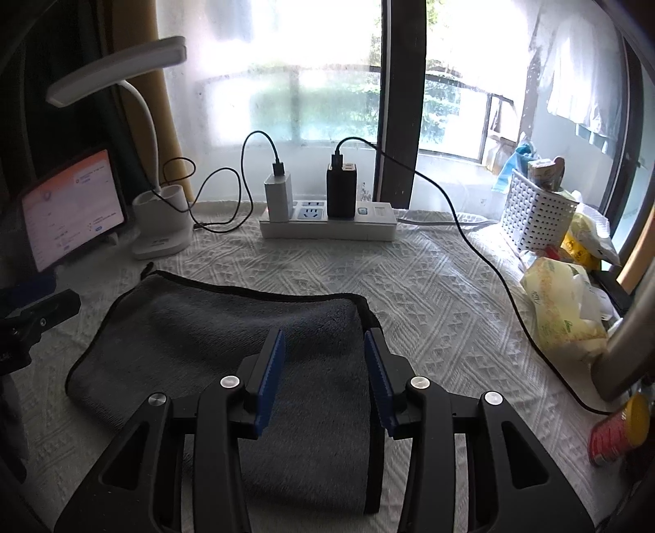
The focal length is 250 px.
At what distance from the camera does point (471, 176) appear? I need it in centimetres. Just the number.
46.9
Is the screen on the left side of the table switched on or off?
The screen is switched on and lit up.
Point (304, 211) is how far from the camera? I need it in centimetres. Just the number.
35.2
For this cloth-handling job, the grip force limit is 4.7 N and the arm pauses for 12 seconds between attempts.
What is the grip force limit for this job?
The grip force limit is 4.7 N.
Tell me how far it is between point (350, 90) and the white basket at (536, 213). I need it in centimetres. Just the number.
38.9
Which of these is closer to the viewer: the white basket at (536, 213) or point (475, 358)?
point (475, 358)
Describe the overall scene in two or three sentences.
A table with a pale textured cover stands in front of bright windows, with a dark grey cloth with black edging lying on it between black gripper jaws. Behind the cloth are a white lamp and a white power strip with two adapters and black cables plugged in. A lit screen sits on the left, and a white basket, some packets and a red container with a yellow lid are on the right.
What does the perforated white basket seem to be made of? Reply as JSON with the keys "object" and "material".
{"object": "perforated white basket", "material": "plastic"}
